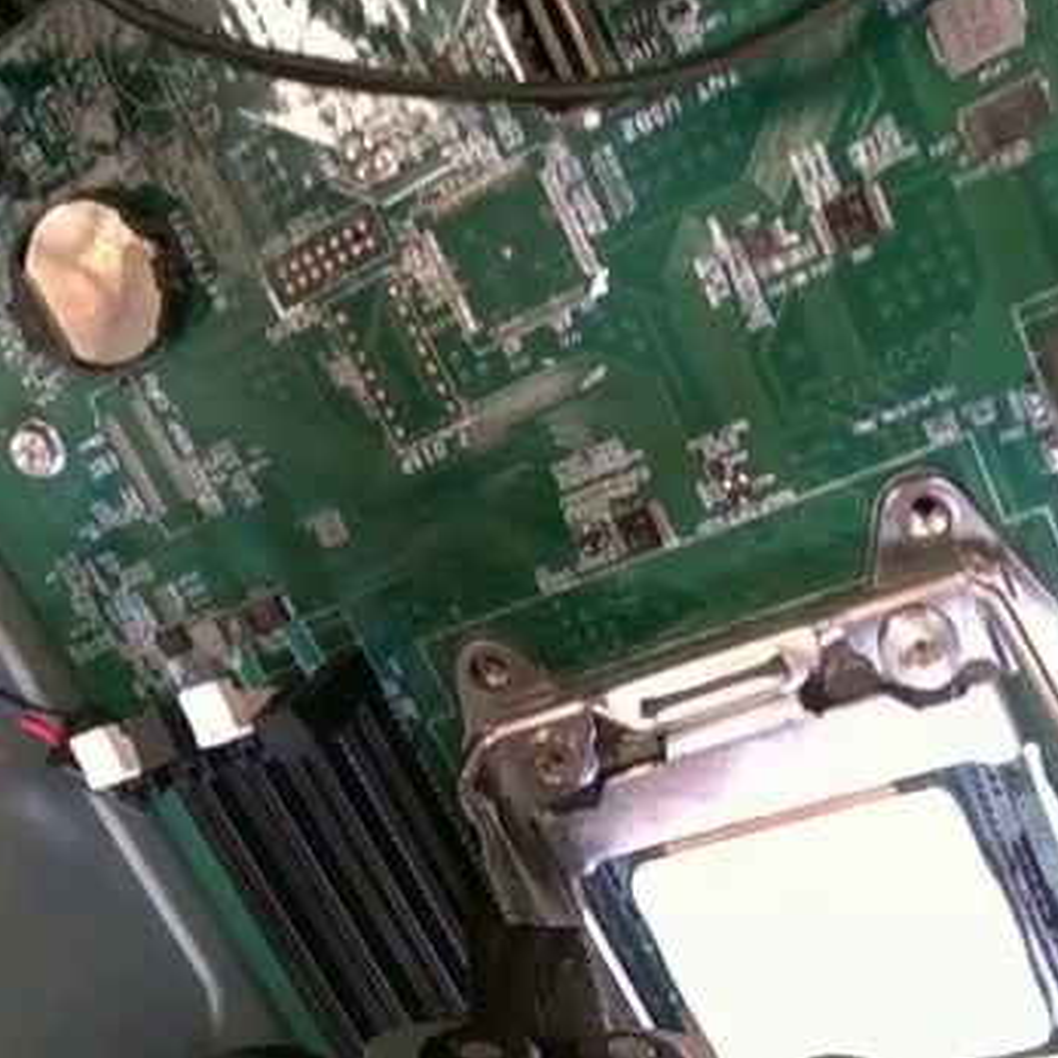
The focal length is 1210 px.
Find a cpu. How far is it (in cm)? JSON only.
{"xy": [839, 918], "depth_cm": 14.8}
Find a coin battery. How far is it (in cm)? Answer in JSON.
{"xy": [102, 279], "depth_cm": 15.0}
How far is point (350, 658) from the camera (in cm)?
16.4
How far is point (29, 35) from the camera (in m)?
0.15
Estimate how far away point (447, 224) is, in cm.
13.8
